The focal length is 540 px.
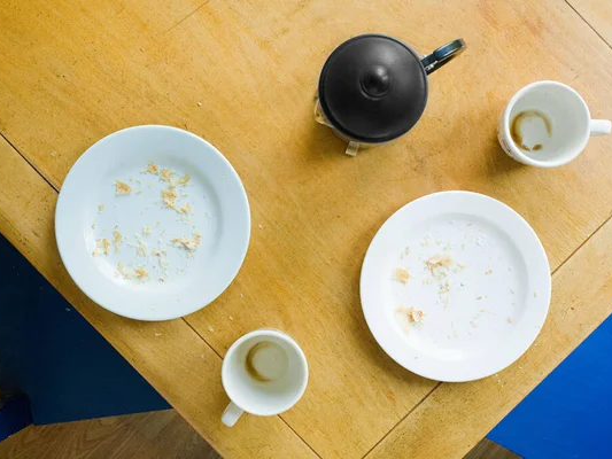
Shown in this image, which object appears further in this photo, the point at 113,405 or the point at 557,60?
the point at 113,405

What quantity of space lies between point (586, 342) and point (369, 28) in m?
0.70

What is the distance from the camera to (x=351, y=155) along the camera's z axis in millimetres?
810

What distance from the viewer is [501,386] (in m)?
0.84

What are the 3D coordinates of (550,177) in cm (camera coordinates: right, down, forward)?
(38, -8, 84)

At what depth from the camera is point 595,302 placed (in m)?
0.84

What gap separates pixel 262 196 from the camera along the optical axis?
80 cm

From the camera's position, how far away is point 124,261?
2.58 feet

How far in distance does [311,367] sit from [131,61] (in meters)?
0.52

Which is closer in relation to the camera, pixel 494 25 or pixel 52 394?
pixel 494 25

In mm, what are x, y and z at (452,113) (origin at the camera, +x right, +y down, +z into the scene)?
(222, -176, 819)

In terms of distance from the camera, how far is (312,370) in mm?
819

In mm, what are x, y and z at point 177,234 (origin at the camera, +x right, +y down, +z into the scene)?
(-186, 7, 788)

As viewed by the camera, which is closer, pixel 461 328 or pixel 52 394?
pixel 461 328

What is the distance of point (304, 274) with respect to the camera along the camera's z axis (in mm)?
812

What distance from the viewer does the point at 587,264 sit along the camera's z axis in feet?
2.76

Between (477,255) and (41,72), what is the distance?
0.69 meters

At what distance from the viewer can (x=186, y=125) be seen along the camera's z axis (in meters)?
0.79

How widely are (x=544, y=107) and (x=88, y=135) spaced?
2.22 ft

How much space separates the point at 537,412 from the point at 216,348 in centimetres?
64
